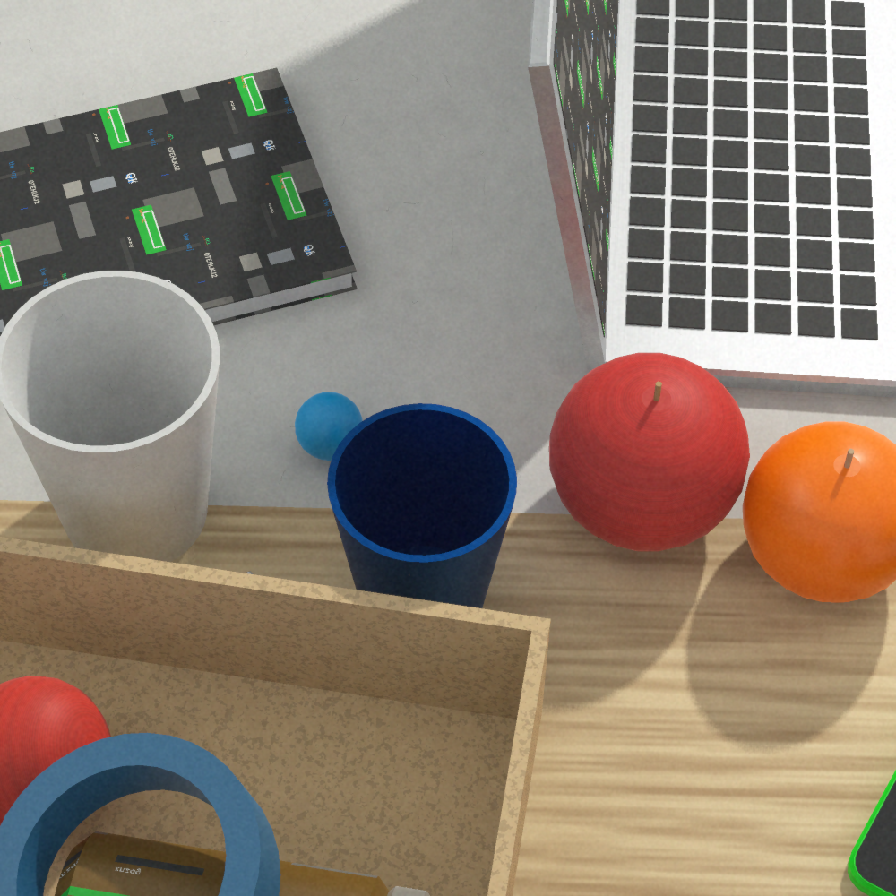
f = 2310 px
[request] Estimate depth: the ball at 325,423. Report lengths in millimetres. No need to be exact.
[reply] 968
[request] Estimate depth: the cup at 113,392. Report lengths in millimetres. No need to be exact.
[reply] 955
[request] Estimate depth: the spot at pixel 135,12. Report lengths in millimetres. No need to be exact.
[reply] 1138
[request] Estimate depth: the spot at pixel 12,590. Report lengths in millimetres. No need to be exact.
[reply] 897
